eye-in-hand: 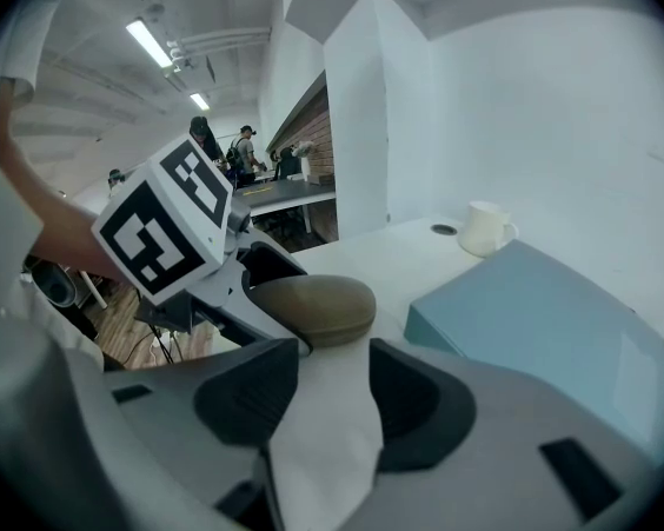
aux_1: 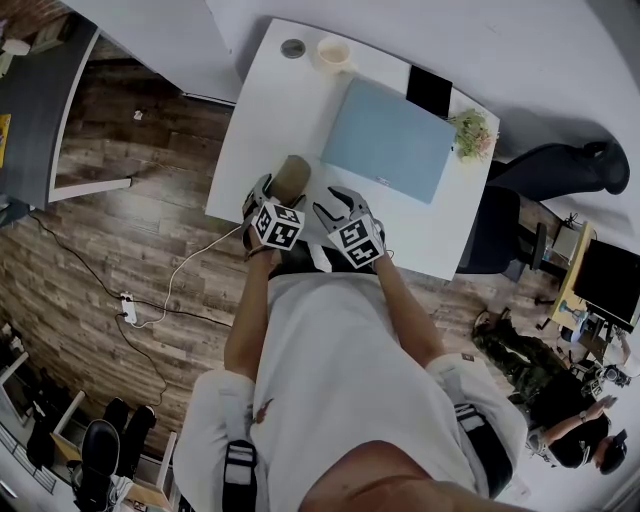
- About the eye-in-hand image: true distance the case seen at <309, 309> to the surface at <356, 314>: 45 millimeters
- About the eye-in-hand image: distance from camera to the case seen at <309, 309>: 159 millimeters
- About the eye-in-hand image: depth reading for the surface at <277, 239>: 2324 millimeters
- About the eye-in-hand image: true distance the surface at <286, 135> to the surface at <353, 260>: 2774 millimeters
